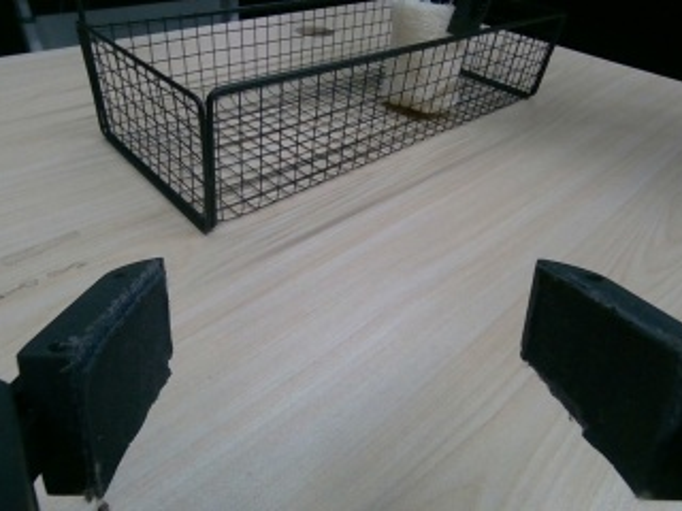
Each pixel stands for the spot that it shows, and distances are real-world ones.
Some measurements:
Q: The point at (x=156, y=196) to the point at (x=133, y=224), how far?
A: 30 millimeters.
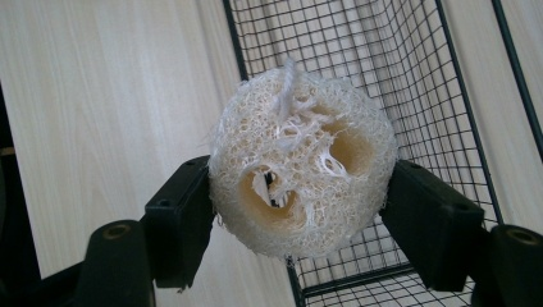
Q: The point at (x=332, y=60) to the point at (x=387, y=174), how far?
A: 209 millimeters.
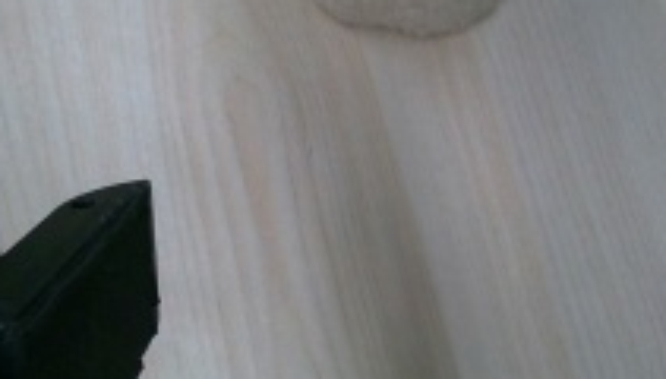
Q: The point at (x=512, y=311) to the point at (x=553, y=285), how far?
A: 12 millimeters.
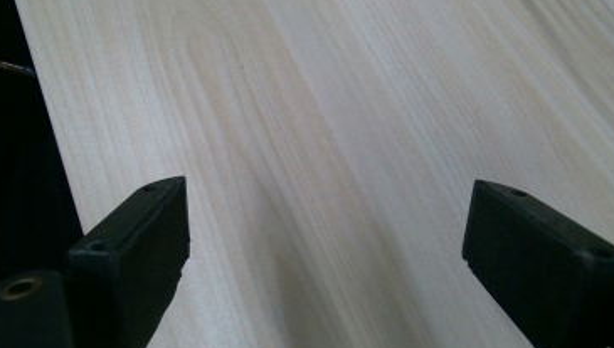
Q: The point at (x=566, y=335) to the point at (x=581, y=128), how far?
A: 108 millimeters.
